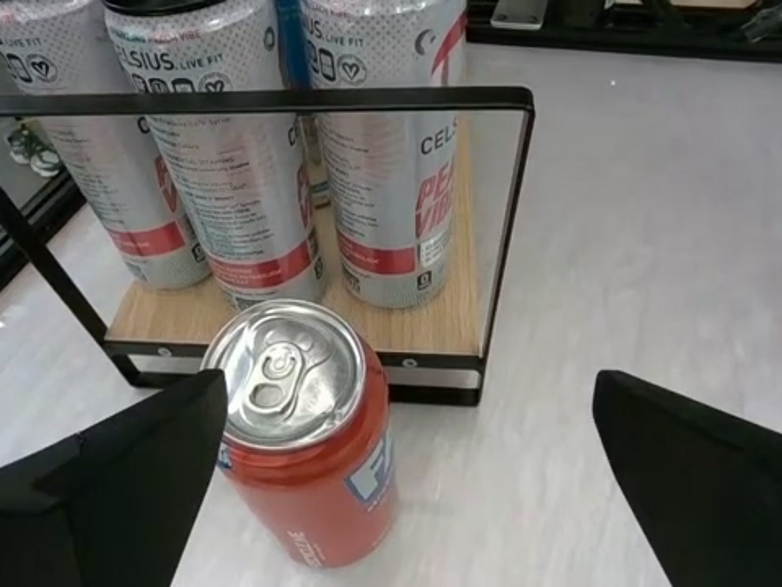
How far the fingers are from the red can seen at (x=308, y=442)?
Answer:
5.2 cm.
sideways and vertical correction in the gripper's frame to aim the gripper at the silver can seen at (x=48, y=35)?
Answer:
Left: 12.0 cm, up: 8.0 cm.
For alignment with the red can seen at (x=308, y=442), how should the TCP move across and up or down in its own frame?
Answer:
Left: 2.4 cm, down: 3.4 cm.
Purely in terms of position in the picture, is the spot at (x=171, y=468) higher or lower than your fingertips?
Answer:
Lower.
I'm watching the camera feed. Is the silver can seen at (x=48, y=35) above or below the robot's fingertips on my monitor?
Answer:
Above.
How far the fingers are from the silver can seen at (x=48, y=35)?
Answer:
18.1 cm.
